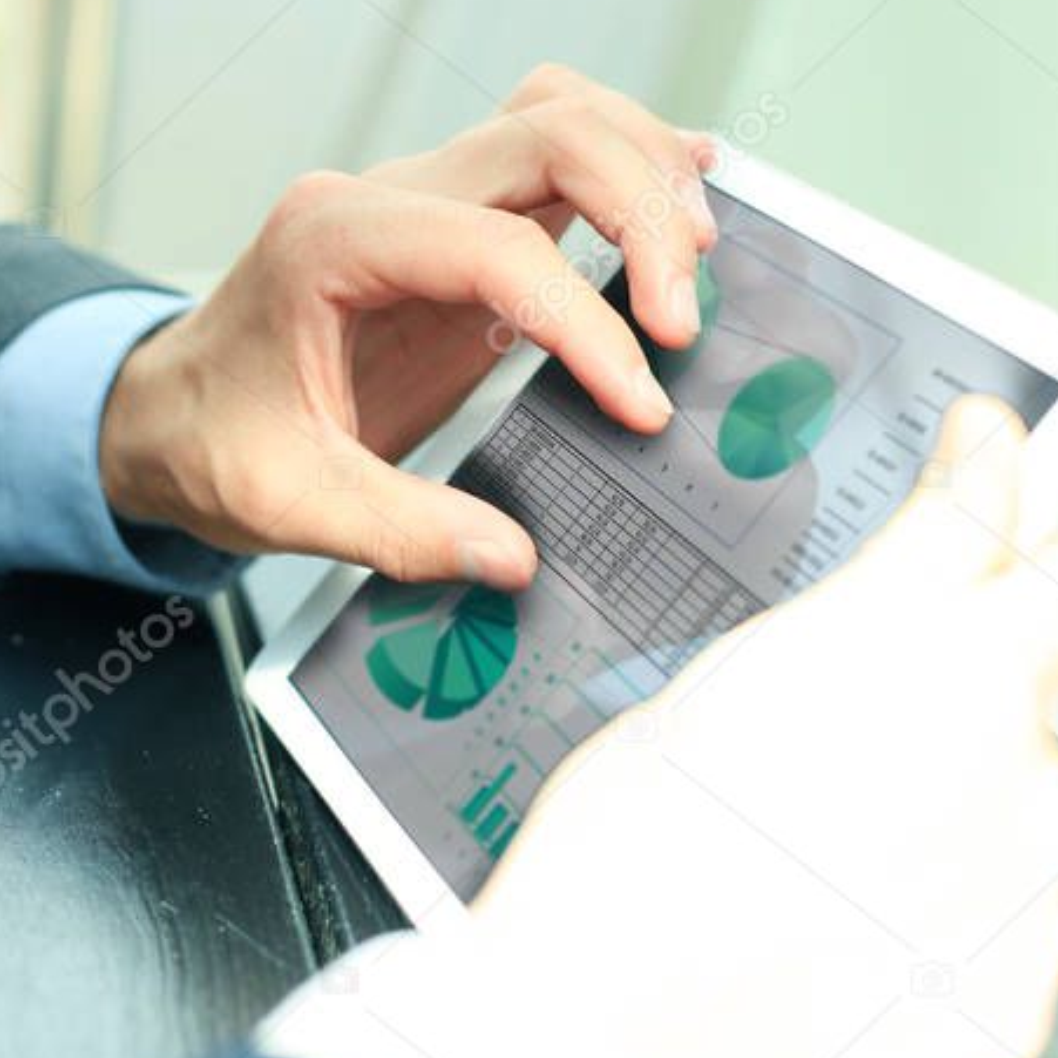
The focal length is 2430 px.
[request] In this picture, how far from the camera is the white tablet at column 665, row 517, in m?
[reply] 0.599 meters.
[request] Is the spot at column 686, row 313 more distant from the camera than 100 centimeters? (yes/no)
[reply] no
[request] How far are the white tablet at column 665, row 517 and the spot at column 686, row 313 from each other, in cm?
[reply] I get 5.2 centimeters.
